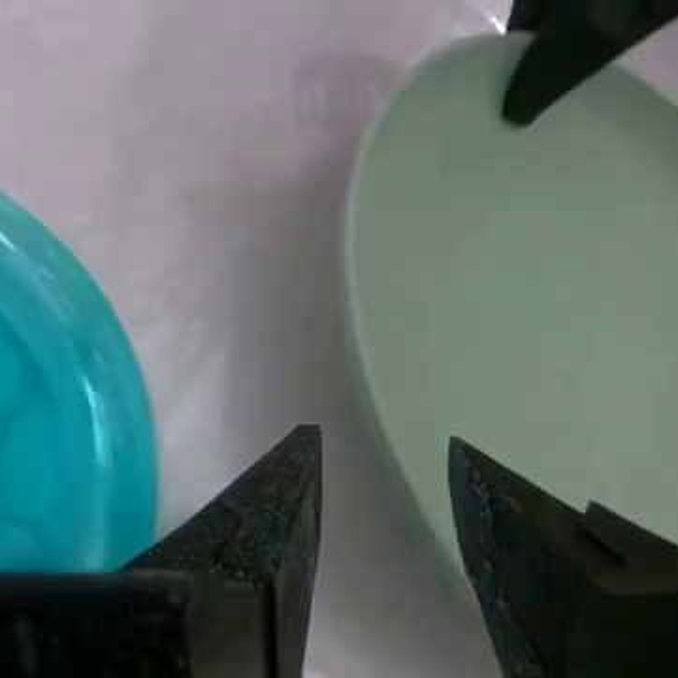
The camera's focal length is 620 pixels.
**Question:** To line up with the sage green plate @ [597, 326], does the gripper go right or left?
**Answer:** Right.

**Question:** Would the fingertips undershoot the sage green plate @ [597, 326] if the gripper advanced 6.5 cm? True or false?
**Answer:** True.

